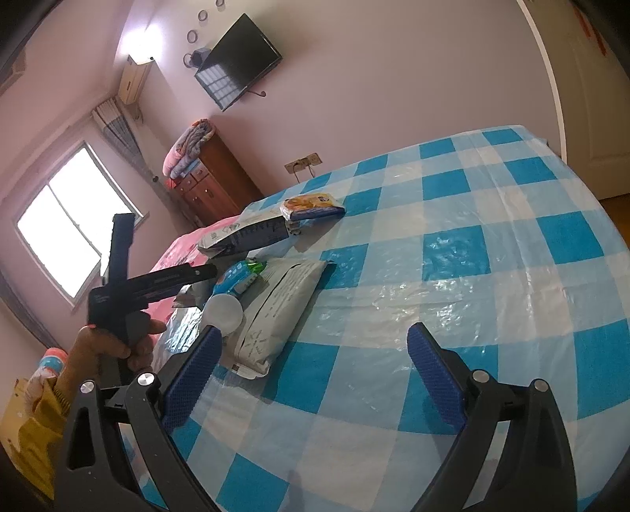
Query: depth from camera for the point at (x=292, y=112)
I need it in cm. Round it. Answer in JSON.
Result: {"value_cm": 141}
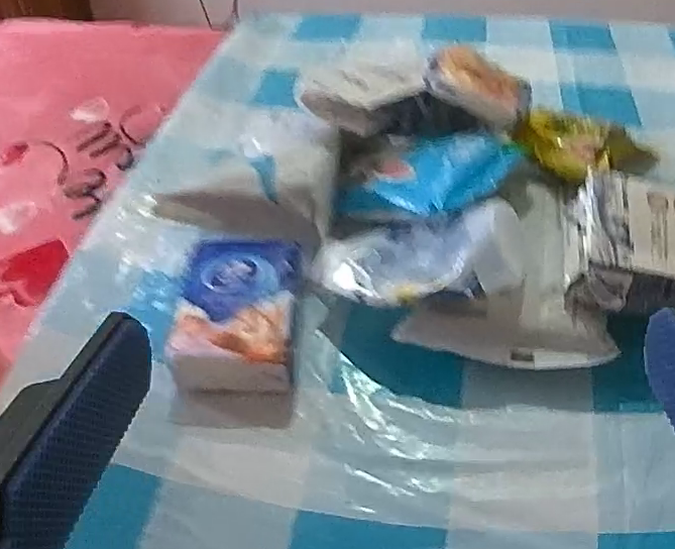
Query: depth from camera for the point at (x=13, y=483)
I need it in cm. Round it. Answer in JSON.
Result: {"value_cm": 7}
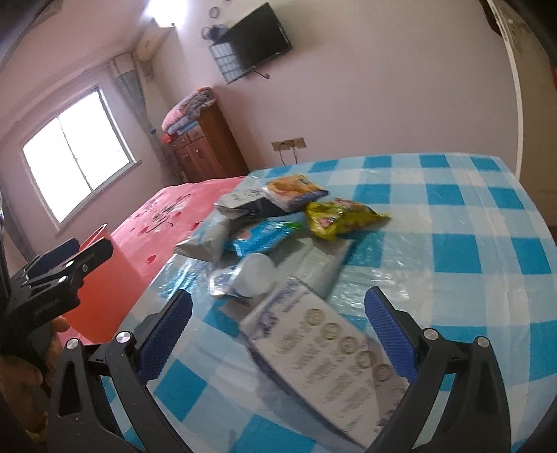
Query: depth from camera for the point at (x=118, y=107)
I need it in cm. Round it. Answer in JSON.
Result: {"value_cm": 185}
